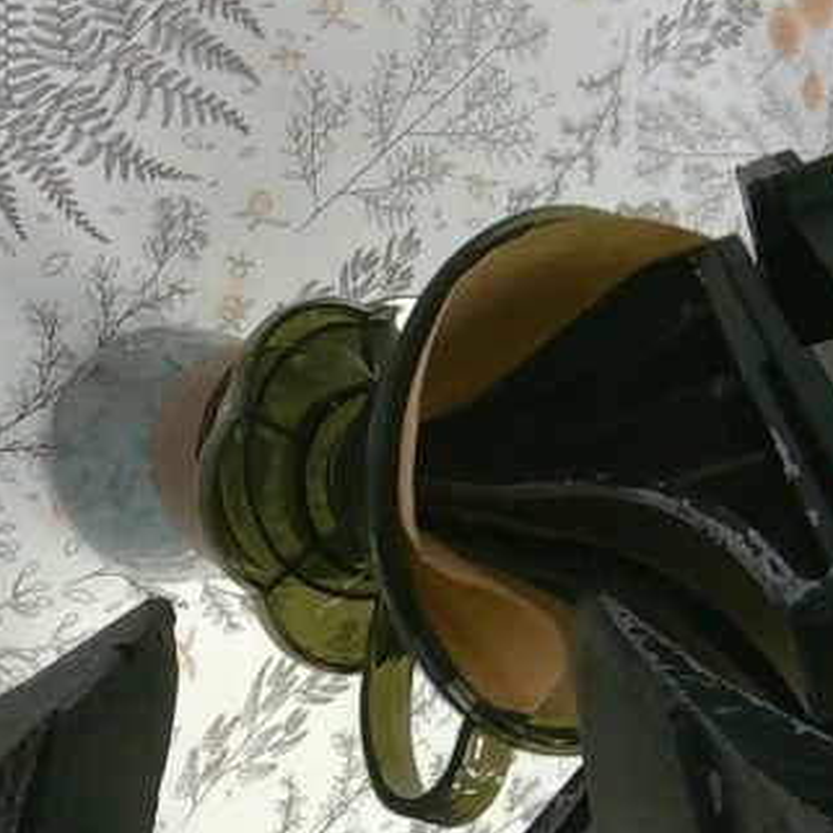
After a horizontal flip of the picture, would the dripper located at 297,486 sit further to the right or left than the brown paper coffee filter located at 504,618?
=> right
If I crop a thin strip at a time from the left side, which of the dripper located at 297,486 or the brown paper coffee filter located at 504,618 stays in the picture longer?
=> the brown paper coffee filter
